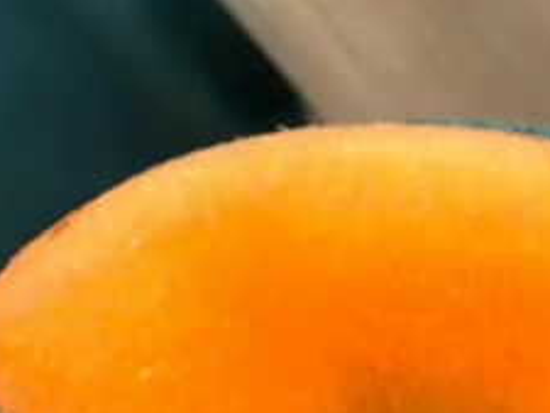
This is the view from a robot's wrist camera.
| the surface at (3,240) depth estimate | 13.6 inches. |
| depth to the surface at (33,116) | 14.0 inches. |
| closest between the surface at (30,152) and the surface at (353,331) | The surface at (353,331). |
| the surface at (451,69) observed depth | 17.5 inches. |
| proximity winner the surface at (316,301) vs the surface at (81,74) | The surface at (316,301). |
